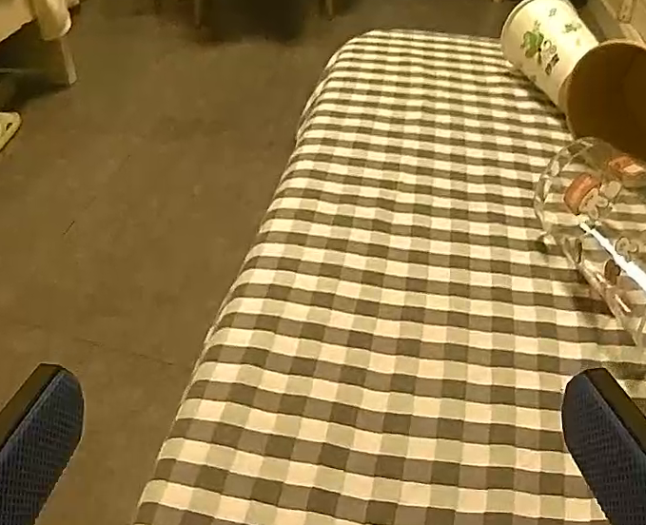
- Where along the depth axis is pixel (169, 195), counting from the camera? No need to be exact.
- 1.16m.
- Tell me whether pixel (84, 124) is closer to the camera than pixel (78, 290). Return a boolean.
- False
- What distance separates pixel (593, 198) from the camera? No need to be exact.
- 0.24m.
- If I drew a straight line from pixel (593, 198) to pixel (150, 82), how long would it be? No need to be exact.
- 1.53m.
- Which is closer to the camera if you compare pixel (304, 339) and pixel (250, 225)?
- Pixel (304, 339).
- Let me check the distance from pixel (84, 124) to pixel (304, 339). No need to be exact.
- 1.35m.
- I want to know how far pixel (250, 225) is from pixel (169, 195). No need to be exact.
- 0.20m.
